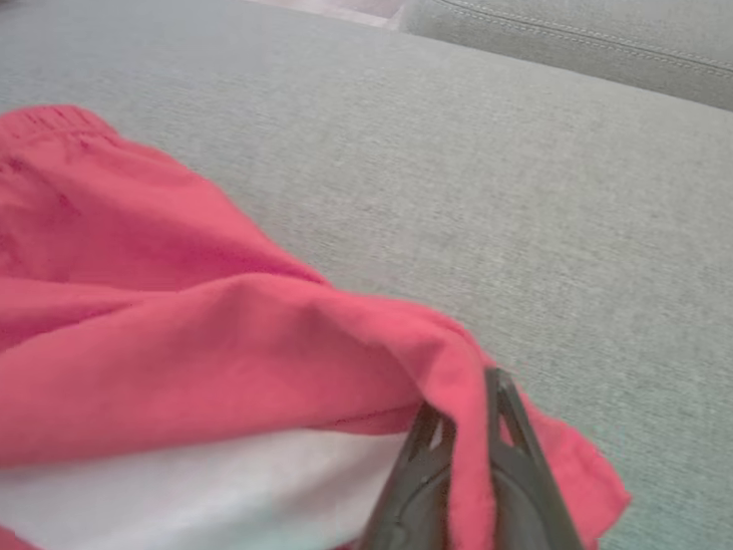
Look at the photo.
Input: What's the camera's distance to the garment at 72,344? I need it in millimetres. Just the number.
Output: 114
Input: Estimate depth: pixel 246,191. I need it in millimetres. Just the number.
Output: 231
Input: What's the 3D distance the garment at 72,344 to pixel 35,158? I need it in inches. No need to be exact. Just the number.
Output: 4
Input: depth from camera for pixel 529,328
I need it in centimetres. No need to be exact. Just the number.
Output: 17
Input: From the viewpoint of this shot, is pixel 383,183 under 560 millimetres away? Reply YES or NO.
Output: YES
